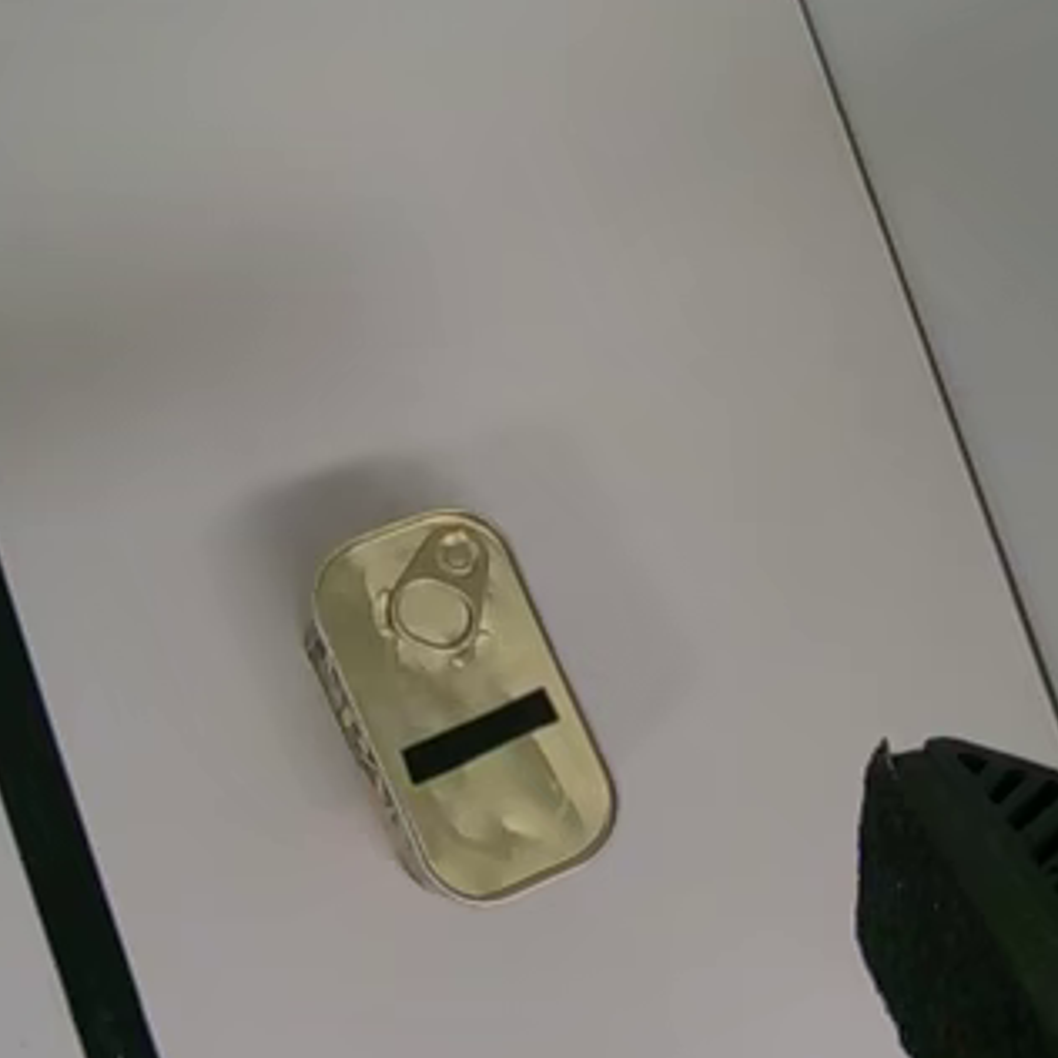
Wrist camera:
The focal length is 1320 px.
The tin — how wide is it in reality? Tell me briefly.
It measures about 5.9 cm.
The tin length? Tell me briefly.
I'd put the tin at 10.1 cm.
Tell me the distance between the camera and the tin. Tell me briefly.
About 34.1 cm.
